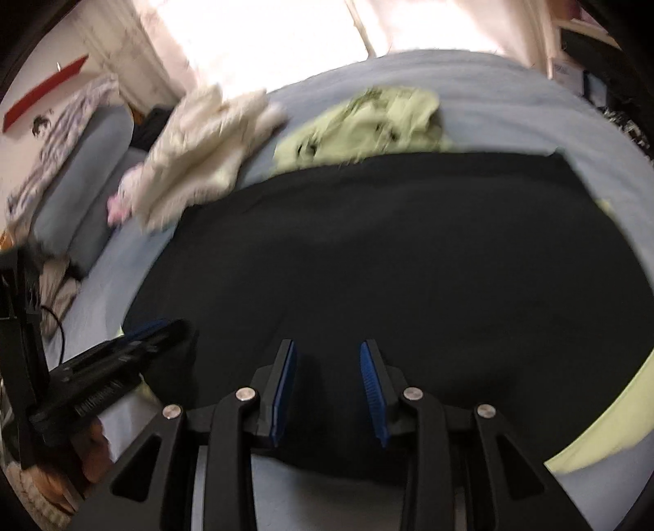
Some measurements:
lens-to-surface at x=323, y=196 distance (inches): 9.5
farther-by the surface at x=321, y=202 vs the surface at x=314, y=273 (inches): 1.9
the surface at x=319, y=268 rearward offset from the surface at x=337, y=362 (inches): 1.7
